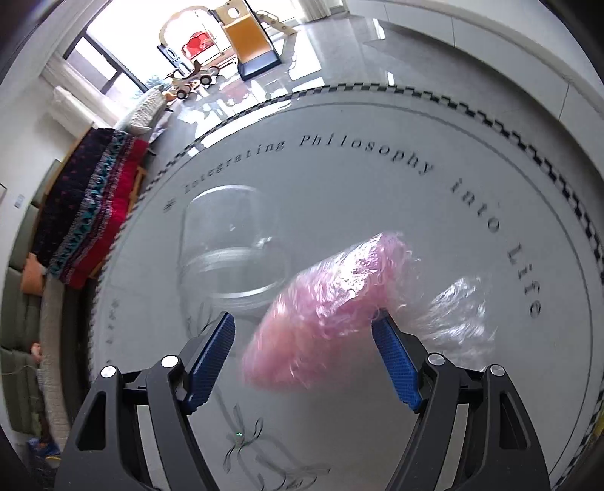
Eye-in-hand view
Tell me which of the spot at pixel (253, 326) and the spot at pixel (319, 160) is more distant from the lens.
the spot at pixel (319, 160)

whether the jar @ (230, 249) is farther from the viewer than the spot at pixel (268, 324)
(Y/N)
Y

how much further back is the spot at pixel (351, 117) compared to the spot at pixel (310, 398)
approximately 0.09 m

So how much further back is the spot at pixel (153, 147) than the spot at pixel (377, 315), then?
approximately 1.58 m

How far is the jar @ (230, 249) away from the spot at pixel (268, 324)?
approximately 0.12 m

